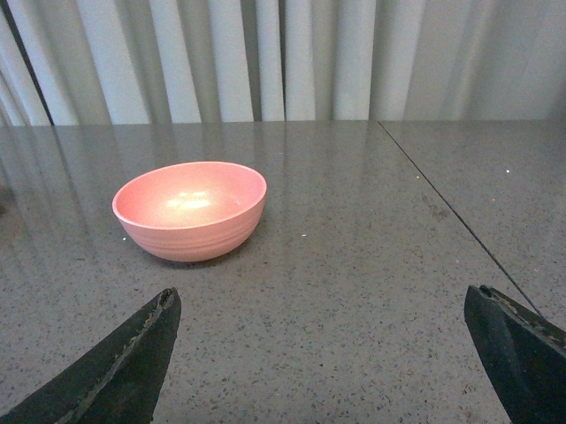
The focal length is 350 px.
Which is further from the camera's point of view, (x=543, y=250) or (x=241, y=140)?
(x=241, y=140)

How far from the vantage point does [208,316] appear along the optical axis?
0.830 ft

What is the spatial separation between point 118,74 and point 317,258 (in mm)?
585

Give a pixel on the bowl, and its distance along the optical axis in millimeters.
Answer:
[190, 210], 375 millimeters

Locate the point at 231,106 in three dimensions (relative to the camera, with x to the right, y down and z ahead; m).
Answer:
(-0.105, -0.221, 0.706)

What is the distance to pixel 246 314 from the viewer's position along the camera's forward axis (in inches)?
10.01

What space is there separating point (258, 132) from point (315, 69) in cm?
17.1

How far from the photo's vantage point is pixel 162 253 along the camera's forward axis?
281mm

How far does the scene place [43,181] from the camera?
18.63 inches

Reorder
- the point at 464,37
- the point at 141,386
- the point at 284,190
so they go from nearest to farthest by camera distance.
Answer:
the point at 141,386 < the point at 284,190 < the point at 464,37

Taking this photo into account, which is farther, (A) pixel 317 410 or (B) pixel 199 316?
(B) pixel 199 316

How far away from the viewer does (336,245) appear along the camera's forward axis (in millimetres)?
330

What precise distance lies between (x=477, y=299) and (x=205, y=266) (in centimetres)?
24.2

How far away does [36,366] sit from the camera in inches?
8.59

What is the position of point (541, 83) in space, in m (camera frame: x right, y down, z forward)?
(0.512, -0.264, 0.692)

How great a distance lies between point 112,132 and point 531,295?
0.683 metres

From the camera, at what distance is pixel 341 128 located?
66.0 centimetres

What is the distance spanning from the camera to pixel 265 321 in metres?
0.248
